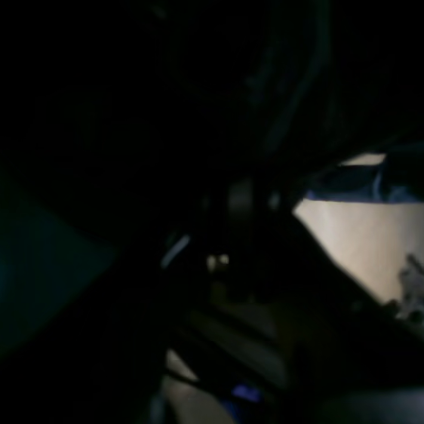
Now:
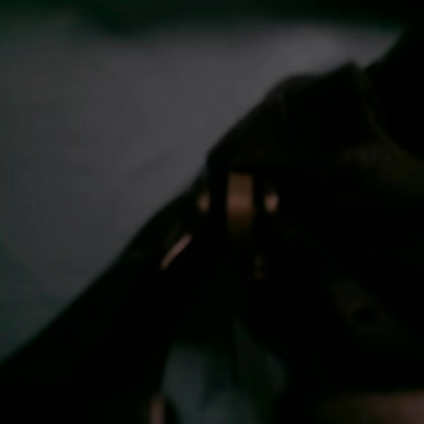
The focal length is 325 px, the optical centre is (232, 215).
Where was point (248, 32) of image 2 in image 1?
out of view
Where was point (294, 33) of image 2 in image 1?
out of view
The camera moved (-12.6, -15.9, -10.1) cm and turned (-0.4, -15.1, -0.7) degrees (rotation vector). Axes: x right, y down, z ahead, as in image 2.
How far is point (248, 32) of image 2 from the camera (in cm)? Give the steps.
In image 1: out of view, so can't triangulate
Depth by eye: about 14.1 cm
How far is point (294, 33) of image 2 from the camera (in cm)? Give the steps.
In image 1: out of view, so can't triangulate
Depth by eye: about 14.8 cm
